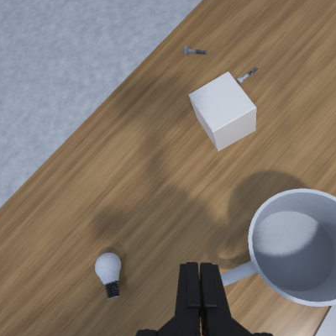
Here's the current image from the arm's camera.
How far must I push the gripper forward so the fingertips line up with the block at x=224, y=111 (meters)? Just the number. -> 0.190
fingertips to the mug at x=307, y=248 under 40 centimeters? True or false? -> true
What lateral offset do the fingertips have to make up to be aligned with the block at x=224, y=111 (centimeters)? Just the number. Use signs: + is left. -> -3.8
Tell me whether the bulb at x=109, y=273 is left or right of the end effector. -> left
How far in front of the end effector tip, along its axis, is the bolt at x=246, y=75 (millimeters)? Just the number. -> 274
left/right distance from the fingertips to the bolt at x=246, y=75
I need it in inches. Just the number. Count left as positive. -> -3.0
